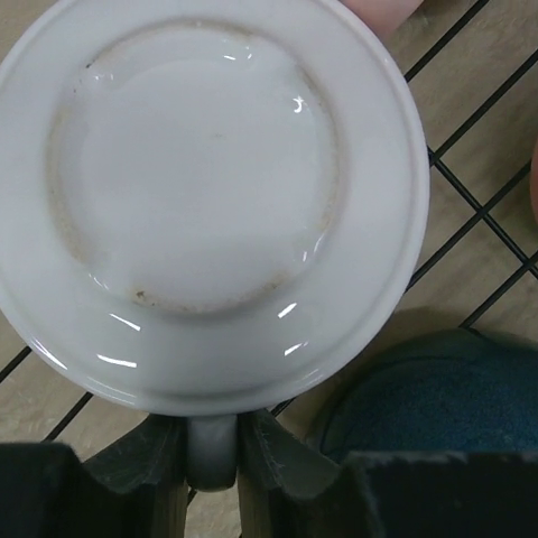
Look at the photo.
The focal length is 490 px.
**Distance the end effector must still advance to draw level with the cream plate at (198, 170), in millimeters?**
9mm.

**Does the blue bowl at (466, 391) lie left or right of the jaws?
[1] left
[2] right**
2

**Report the depth value at the blue bowl.
[1] 143mm
[2] 66mm
[3] 664mm
[4] 308mm**
1

**If I wanted my jaws lined up with the cream plate, how far would I slide sideways, in millimeters?**
Left by 2mm.

